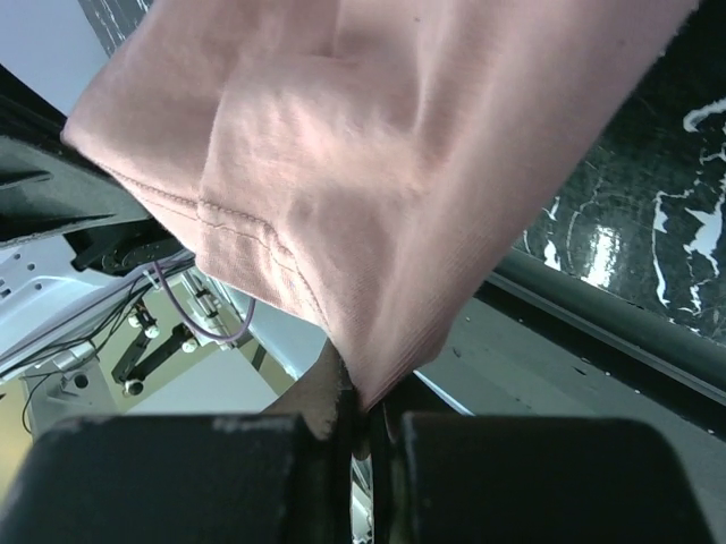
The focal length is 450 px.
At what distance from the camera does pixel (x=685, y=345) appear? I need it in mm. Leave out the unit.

159

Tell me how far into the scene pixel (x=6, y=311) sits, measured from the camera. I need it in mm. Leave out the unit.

379

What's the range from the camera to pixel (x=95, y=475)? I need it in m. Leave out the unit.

0.032

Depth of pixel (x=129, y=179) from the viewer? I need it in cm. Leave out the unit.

15.2

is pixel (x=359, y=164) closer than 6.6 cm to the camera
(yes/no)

No

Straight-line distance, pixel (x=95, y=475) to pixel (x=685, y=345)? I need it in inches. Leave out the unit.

7.3

